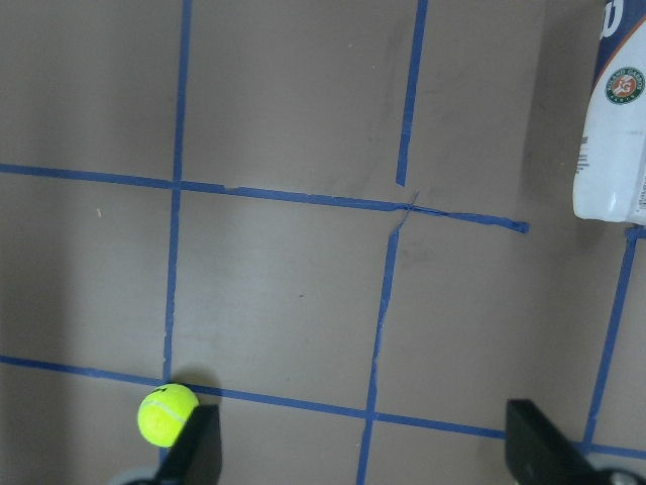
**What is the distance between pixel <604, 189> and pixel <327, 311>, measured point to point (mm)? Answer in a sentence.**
The vector from pixel <604, 189> to pixel <327, 311> has a length of 293 mm.

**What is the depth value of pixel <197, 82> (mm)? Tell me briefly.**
From the lens, pixel <197, 82> is about 503 mm away.

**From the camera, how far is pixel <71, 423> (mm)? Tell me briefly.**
Judging by eye, pixel <71, 423> is 582 mm from the camera.

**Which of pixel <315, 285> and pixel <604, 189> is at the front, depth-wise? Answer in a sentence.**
In the comparison between pixel <315, 285> and pixel <604, 189>, the closer to the camera is pixel <604, 189>.

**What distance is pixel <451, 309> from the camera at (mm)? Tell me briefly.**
Pixel <451, 309> lies at roughly 506 mm from the camera.

